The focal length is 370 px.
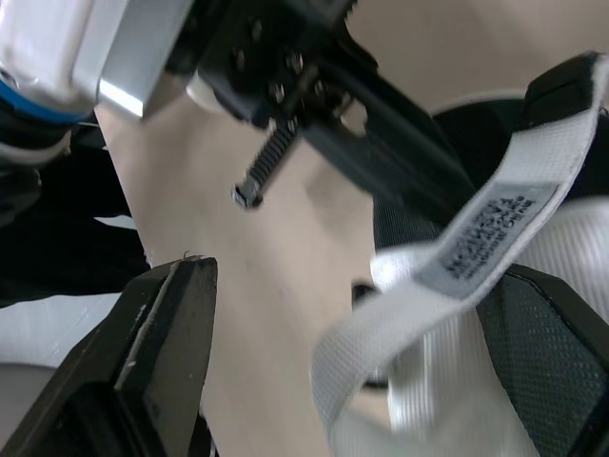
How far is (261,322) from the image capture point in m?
0.197

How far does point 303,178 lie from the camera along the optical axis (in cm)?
18.6

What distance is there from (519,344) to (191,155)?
0.210 m

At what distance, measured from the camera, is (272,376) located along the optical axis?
0.624ft

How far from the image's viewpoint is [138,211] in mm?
268

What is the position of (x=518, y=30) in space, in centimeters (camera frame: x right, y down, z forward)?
(7.9, -7.3, 13.5)

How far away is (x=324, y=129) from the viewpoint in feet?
0.384

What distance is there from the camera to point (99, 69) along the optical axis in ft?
0.272

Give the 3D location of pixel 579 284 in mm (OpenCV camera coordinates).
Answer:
(72, 14, 96)

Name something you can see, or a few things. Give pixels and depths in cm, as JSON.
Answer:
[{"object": "loose strap", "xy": [481, 233], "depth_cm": 8.6}]

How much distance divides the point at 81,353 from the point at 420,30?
0.533 ft

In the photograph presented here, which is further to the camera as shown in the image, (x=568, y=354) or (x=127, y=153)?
(x=127, y=153)

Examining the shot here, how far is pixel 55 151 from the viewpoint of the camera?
0.765ft

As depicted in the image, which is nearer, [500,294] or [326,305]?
[500,294]

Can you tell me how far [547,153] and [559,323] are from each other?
42mm

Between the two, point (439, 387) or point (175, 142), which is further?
point (175, 142)

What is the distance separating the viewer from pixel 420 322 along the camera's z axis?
0.081m

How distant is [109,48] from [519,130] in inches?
4.01
